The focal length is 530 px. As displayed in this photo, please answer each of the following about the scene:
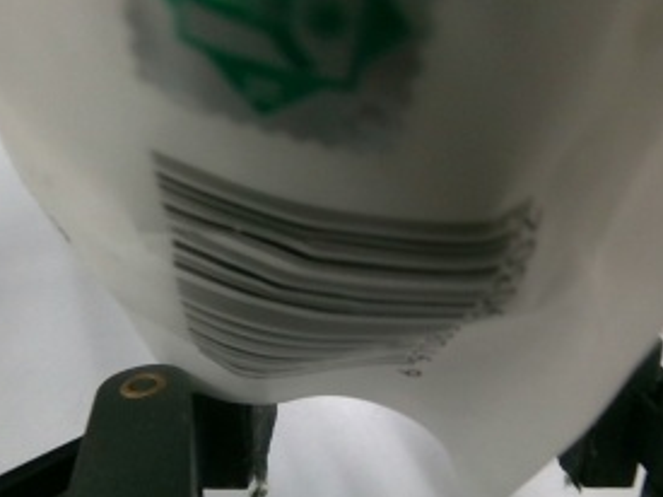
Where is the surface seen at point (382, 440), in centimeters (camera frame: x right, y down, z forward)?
(1.3, 5.0, 13.5)

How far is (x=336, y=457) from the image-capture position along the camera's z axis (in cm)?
13.4

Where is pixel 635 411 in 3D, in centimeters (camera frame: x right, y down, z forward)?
(4.3, 2.3, 7.1)

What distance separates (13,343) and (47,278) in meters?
0.029

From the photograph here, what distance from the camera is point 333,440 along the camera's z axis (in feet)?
0.450

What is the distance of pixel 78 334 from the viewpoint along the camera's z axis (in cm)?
17.7

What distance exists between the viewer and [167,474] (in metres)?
0.056

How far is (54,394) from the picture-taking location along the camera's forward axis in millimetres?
162

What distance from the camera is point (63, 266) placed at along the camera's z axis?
20.2 cm

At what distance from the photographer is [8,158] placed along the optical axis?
264mm

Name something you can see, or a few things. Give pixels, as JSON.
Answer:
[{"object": "printed barcode", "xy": [353, 276]}]

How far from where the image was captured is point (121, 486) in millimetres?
54
